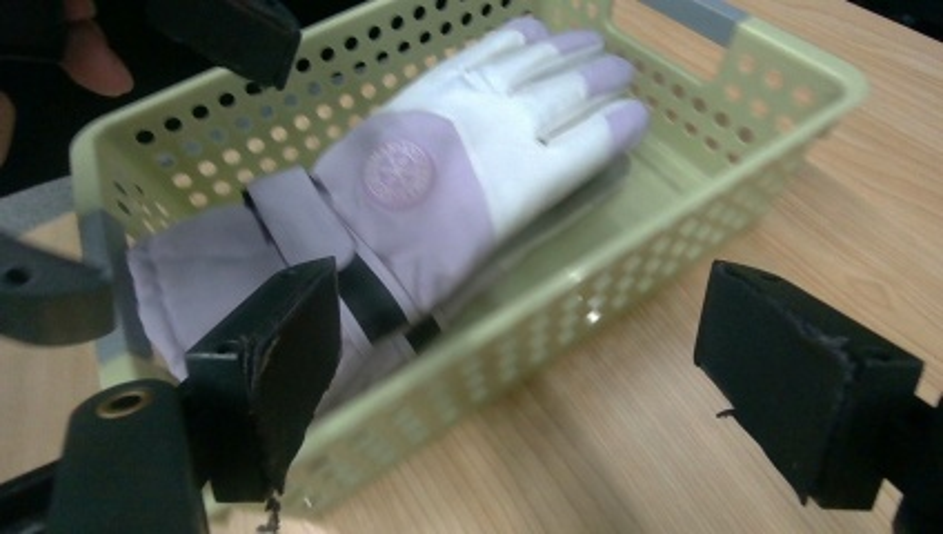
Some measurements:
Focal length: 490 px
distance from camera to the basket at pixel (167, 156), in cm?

Looks like 25.7 centimeters.

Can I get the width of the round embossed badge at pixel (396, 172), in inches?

It's about 1.1 inches across.

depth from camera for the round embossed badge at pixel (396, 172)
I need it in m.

It's about 0.203 meters away.

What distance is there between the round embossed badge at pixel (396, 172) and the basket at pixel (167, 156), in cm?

About 14.4 centimeters apart.

